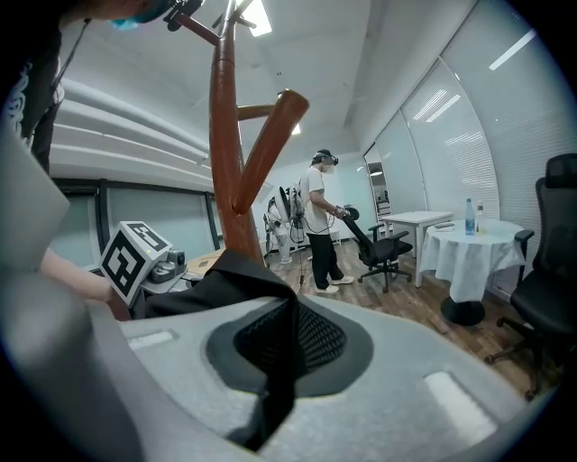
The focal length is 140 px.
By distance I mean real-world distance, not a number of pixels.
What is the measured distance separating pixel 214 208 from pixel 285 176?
7.612ft

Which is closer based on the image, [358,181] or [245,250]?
[245,250]

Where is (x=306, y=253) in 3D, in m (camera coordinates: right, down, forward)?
(0.450, 0.719, 3.746)

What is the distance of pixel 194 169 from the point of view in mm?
1735

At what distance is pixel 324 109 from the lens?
2666 millimetres

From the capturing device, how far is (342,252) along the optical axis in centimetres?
316.5

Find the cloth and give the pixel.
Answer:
(221, 281)

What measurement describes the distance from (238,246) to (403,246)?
183.3 centimetres

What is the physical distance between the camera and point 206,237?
227.2cm

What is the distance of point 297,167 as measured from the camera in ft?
12.788

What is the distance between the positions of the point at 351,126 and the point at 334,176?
5.825 ft

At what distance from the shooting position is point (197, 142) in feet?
3.949

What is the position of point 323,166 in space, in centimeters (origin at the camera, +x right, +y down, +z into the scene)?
(37.1, -70.2, 146.5)

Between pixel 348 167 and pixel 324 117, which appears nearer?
pixel 324 117

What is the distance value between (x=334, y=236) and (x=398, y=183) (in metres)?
2.155

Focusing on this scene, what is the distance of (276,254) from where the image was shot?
4145 millimetres

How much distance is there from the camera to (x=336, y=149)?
365.0 centimetres

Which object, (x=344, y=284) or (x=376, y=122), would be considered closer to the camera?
(x=344, y=284)
